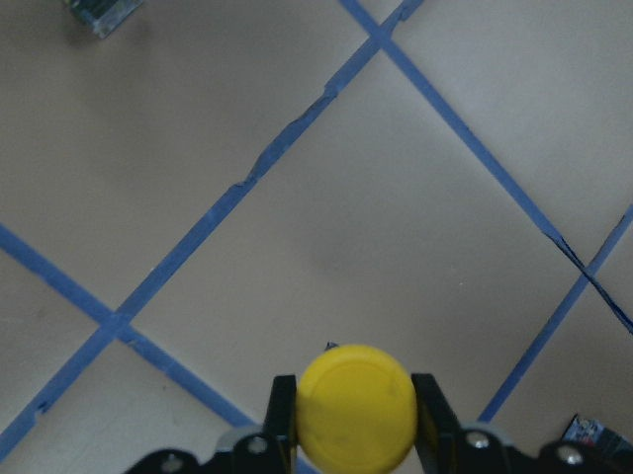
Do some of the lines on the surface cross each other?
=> Yes, they do
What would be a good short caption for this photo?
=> Gripper holding a round yellow object
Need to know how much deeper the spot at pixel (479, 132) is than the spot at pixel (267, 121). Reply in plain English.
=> Roughly 1.7 inches farther from the camera.
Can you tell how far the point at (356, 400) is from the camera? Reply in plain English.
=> Depth: 5.7 inches.
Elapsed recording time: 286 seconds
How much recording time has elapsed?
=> 286 seconds
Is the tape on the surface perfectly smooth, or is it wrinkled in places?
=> The tape is wrinkled in places.
